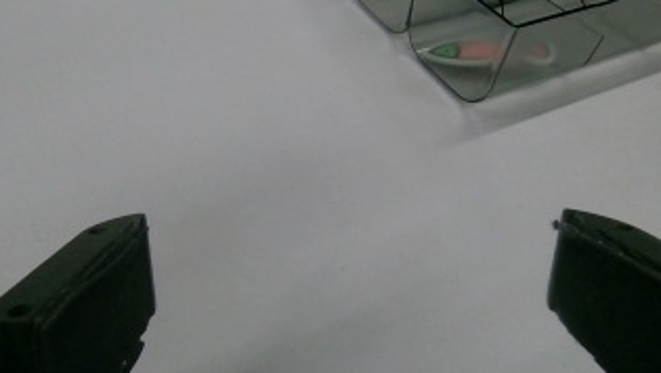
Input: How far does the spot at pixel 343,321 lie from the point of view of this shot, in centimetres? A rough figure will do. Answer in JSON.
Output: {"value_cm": 14}
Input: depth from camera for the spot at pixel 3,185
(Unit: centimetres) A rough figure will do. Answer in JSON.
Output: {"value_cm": 17}
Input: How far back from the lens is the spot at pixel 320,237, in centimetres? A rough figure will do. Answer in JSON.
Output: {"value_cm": 16}
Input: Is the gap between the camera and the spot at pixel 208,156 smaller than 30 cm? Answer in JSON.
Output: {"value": true}
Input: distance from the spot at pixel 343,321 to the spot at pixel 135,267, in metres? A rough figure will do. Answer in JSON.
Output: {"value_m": 0.08}
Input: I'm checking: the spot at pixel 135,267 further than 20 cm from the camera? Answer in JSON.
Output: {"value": false}
